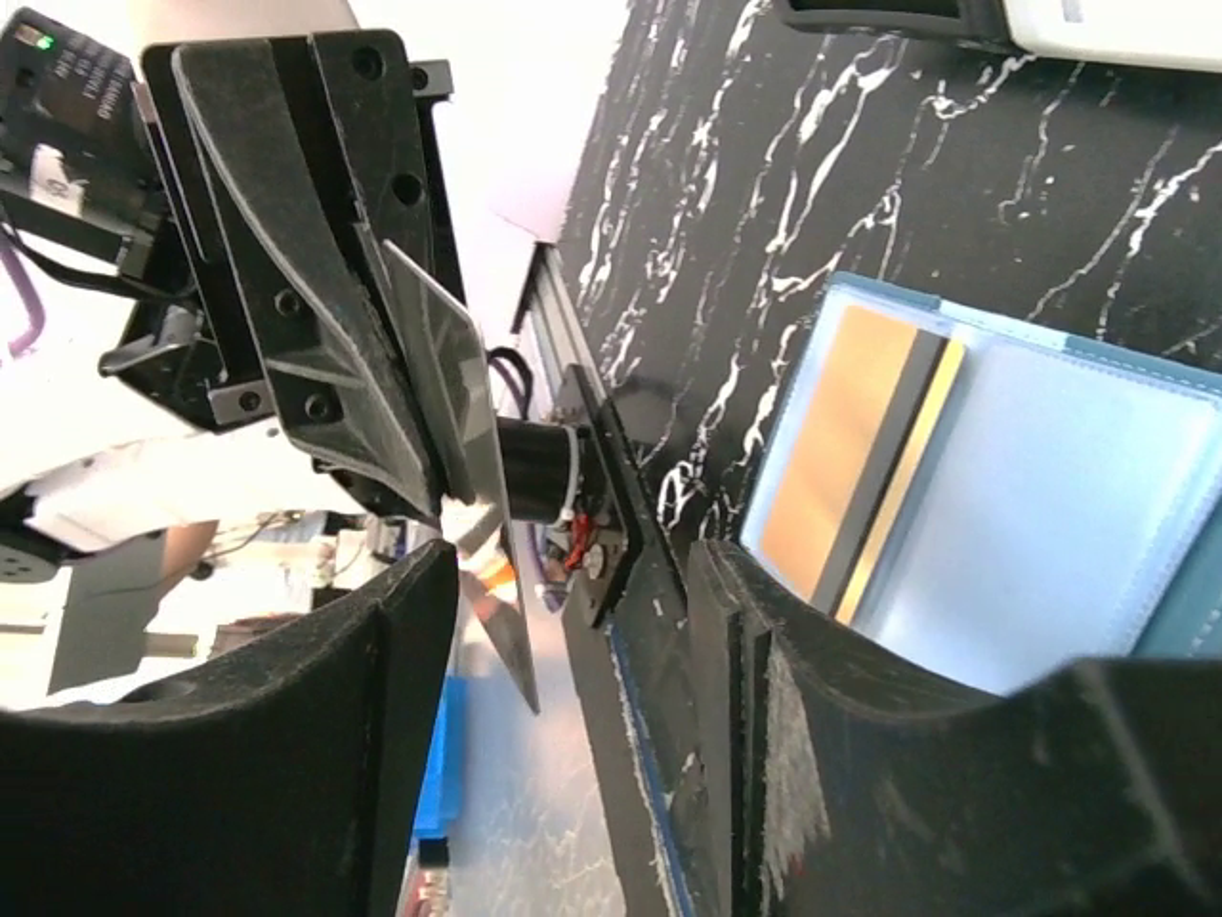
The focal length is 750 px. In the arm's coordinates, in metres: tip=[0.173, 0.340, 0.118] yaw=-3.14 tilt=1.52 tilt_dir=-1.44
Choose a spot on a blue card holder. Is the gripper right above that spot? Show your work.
Blue card holder: at (1054, 539)
Spot straight below the gripper: (939, 608)
Error right in the image ≈ 0.035 m
Error up in the image ≈ 0.002 m
Image right, in the arm's axes = (cos(yaw), sin(yaw)) = (cos(-3.14), sin(-3.14)) = (-1.000, -0.002)
Image up, in the arm's axes = (-sin(yaw), cos(yaw)) = (0.002, -1.000)
Move = error right · image right + error up · image up = 0.035 · (-1.000, -0.002) + 0.002 · (0.002, -1.000) = (-0.035, -0.002) m
Target = tip + move = (0.173, 0.340) + (-0.035, -0.002) = (0.138, 0.338) m
Length of the move = √((-0.035)² + (-0.002)²) = 0.035 m
Lined up (within 0.02 m)? 0.035 ≥ 0.02, so no
